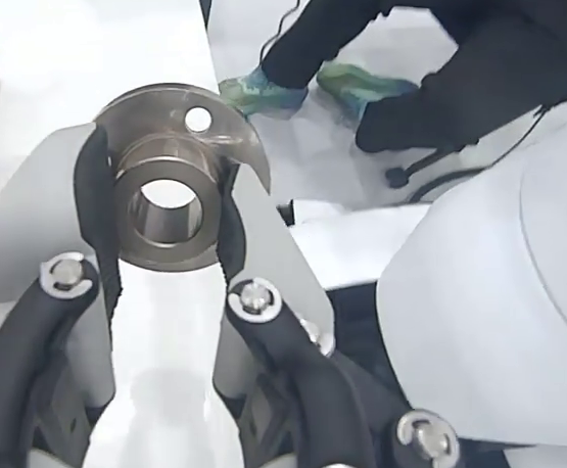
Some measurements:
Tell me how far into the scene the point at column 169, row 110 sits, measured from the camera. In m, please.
About 0.129m.
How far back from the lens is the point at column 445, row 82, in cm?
About 100.1cm.
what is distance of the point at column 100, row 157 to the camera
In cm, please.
About 12.0cm.
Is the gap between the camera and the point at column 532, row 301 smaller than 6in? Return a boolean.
False
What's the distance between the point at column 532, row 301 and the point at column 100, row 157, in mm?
About 295mm.
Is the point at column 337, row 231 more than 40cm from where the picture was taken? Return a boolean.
True
